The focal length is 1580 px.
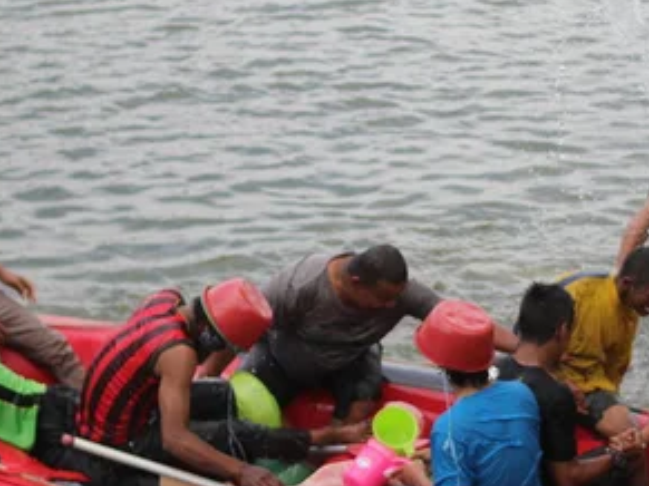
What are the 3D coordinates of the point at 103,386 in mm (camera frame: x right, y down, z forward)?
(-1021, 669, 7463)

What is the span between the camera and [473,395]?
6.56 m

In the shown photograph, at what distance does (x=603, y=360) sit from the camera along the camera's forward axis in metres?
7.70

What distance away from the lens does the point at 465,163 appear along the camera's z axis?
1299 cm

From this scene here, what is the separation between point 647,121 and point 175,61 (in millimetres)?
4518

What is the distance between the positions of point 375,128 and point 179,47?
268 cm

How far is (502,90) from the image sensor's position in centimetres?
1450

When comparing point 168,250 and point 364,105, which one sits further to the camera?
point 364,105

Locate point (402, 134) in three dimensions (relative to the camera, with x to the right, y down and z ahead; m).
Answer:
(0.67, -0.93, 13.62)

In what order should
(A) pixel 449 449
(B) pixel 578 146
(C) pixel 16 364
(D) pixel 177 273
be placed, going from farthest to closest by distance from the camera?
(B) pixel 578 146 > (D) pixel 177 273 > (C) pixel 16 364 > (A) pixel 449 449

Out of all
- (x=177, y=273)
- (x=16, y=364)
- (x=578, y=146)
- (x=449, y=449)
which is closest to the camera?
(x=449, y=449)

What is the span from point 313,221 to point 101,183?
6.06 feet

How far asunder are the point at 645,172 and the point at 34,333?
583 cm

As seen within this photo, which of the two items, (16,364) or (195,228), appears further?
(195,228)

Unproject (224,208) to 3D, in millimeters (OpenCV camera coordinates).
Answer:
(-764, -264, 12244)

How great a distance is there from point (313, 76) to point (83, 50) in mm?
2318

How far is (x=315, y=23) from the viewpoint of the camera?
639 inches

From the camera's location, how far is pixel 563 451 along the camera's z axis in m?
6.96

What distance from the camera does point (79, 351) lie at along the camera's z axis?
899cm

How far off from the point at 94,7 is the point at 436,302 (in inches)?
372

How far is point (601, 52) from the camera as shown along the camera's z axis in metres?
15.4

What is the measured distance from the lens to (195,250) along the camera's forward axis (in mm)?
11587

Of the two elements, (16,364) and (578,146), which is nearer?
(16,364)
